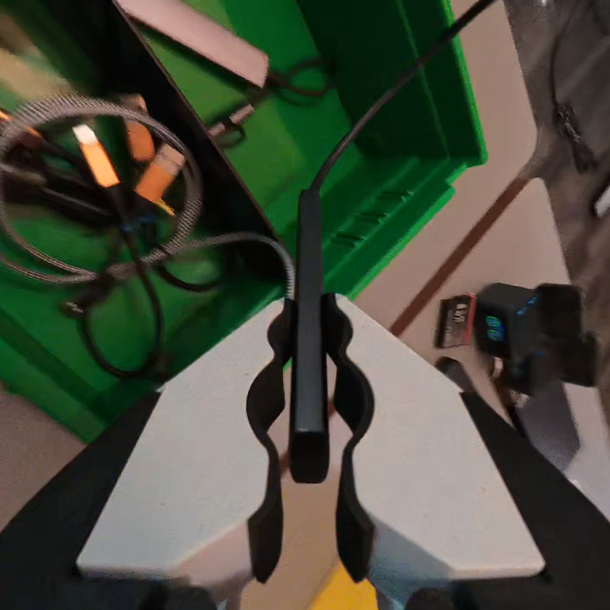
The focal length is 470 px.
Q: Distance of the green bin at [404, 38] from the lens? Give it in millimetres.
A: About 290mm.
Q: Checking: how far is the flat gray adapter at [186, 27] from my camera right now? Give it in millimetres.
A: About 280mm.
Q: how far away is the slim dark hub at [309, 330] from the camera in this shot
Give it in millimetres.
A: About 128mm.
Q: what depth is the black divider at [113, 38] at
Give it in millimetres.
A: About 224mm.
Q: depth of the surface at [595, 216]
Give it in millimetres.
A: About 2025mm.
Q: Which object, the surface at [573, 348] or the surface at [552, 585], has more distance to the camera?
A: The surface at [573, 348].
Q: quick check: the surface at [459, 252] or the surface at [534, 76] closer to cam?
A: The surface at [459, 252].
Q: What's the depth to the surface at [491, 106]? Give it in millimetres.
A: About 453mm.
